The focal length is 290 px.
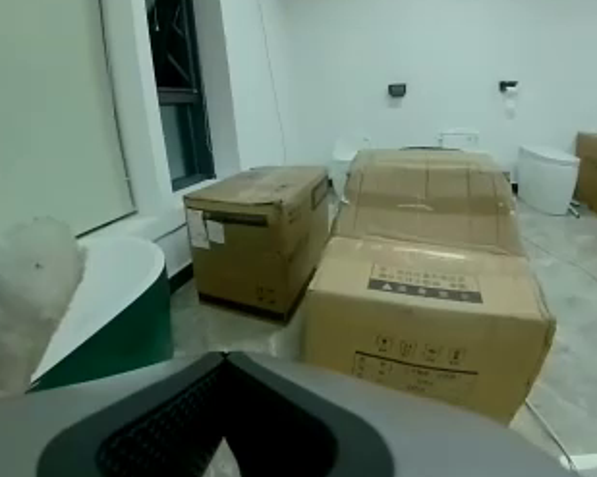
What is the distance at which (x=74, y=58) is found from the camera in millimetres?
831

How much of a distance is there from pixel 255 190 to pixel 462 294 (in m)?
0.83

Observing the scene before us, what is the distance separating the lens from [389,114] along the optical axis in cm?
270.0

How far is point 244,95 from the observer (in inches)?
73.10

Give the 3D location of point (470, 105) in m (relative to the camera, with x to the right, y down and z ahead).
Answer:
(1.641, -1.175, 2.487)

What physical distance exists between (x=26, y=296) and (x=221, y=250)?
102.5 centimetres

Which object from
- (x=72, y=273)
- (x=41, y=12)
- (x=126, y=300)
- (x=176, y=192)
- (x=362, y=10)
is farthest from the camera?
(x=362, y=10)

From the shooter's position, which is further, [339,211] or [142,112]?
[142,112]

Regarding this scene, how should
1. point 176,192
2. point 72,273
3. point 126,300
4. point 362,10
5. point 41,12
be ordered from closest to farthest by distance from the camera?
point 72,273
point 126,300
point 41,12
point 176,192
point 362,10

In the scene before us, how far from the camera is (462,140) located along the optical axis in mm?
2420

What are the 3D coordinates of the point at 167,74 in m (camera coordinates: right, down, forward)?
(-0.813, -1.074, 1.587)

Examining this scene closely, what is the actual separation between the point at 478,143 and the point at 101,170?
9.211 ft

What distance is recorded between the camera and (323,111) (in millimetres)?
2806

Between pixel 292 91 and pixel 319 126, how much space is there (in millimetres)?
444

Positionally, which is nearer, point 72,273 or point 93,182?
point 72,273

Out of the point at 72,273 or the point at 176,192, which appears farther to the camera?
the point at 176,192

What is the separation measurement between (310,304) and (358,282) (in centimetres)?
11.7

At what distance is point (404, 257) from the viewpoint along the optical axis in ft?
2.50

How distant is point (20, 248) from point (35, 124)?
1.08m

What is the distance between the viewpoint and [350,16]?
7.823ft

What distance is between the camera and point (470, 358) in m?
0.57

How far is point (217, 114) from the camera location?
1791 millimetres

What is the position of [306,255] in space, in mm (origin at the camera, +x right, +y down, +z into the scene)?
(34, 75, 1277)
